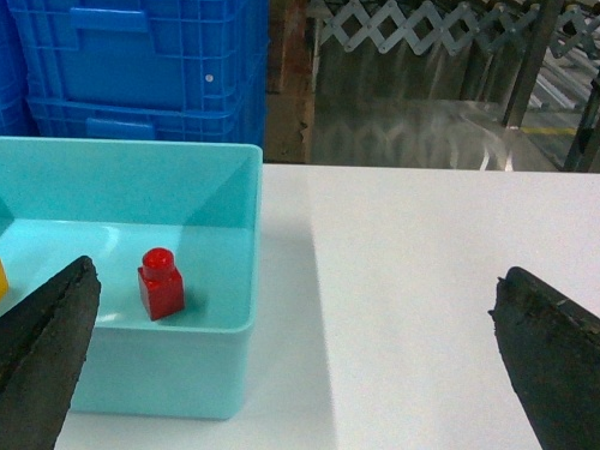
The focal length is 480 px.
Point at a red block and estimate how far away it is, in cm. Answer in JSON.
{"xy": [161, 286], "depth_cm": 39.2}
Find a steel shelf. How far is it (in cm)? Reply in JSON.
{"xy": [550, 7], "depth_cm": 116.1}
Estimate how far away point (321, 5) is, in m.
1.414
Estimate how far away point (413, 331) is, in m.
0.412
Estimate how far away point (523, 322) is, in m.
0.089
